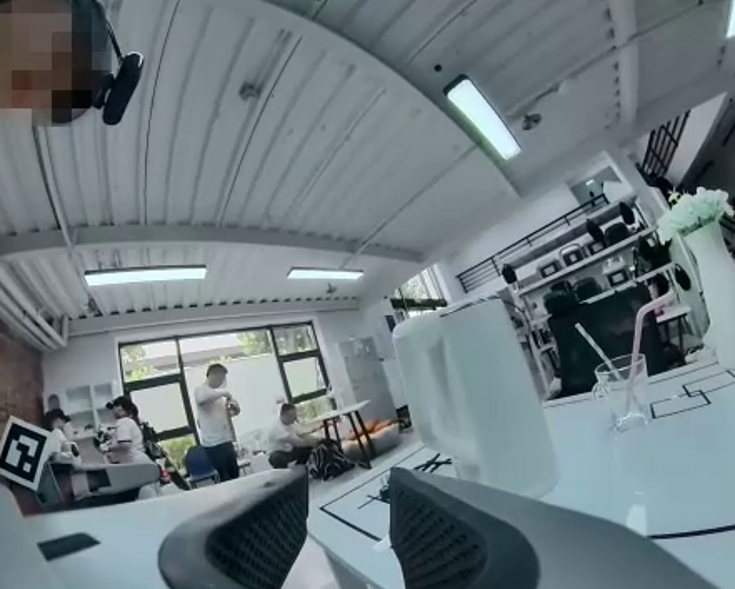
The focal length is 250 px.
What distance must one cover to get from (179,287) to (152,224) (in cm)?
131.5

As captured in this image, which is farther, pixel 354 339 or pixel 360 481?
pixel 354 339

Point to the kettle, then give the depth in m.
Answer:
(475, 391), 0.252 m

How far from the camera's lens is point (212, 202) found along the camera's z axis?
211.5 cm

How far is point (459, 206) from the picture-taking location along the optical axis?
3.615 metres

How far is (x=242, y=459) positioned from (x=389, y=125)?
4798 mm

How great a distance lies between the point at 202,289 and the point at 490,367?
3.920 metres

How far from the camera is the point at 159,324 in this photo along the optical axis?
315.8 centimetres

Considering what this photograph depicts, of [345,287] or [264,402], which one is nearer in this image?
[264,402]

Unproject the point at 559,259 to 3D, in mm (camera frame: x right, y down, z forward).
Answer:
(2318, -507, 2748)

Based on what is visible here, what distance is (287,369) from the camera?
13.994ft

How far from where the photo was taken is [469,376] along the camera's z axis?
257mm

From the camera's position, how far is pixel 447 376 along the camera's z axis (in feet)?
0.860

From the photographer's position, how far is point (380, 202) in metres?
3.059

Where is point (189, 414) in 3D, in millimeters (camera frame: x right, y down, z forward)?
(-2832, 1799, 3113)

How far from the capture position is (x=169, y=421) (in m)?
2.896

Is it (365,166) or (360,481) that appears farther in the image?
(365,166)

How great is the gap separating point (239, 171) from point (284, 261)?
63.43 inches
